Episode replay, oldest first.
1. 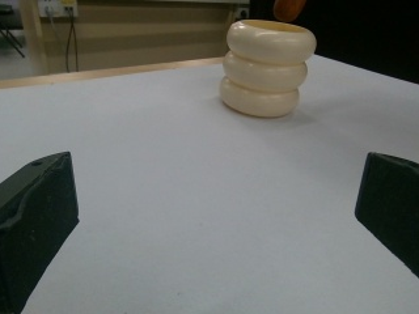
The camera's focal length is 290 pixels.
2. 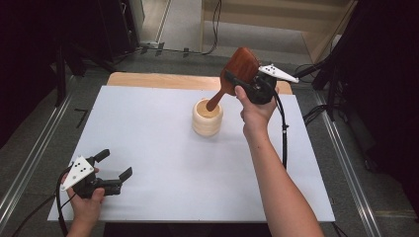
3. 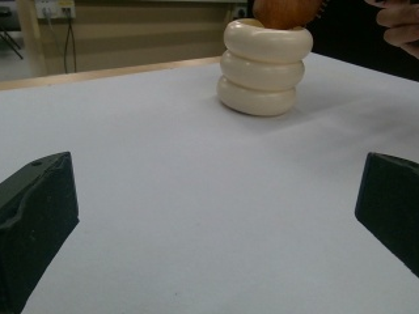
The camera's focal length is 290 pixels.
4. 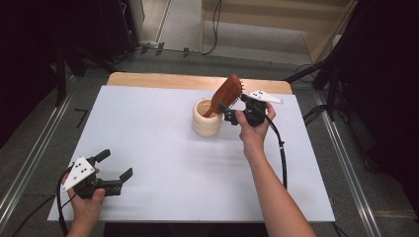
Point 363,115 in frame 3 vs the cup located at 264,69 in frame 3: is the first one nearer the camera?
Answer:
no
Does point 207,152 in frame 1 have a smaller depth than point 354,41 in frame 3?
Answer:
yes
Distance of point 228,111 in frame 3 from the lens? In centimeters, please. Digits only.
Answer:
36.4
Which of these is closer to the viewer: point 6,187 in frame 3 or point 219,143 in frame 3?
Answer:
point 6,187 in frame 3
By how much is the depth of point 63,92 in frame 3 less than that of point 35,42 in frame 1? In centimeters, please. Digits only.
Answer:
102.3
